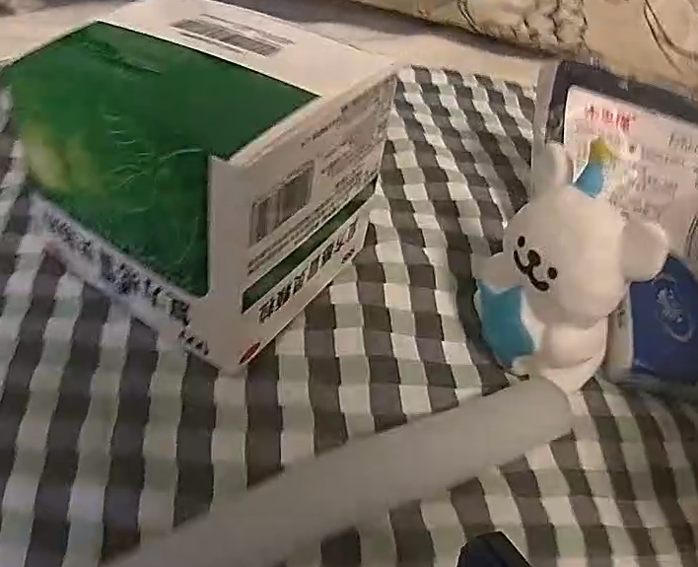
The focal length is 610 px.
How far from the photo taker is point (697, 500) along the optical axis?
0.171 metres

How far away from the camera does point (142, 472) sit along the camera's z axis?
14.8 cm

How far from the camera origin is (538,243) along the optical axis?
0.176 metres

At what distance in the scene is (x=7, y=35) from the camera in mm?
340

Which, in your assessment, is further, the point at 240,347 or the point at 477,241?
the point at 477,241

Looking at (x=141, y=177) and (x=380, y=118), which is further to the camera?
(x=380, y=118)

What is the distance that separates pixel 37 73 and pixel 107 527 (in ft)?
0.409

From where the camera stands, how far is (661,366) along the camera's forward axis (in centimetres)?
19.1

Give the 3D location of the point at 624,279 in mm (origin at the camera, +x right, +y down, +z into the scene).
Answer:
(85, -3, 172)

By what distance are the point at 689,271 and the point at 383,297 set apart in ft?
0.403

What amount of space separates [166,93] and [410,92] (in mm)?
194

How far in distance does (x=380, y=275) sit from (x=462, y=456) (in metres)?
0.073

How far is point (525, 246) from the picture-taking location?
18.0cm

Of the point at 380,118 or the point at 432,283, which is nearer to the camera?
the point at 380,118

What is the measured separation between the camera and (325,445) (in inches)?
6.46

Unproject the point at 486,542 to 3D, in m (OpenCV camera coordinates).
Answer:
(0.027, 0.046, 0.104)

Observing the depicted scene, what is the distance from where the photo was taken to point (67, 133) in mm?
148
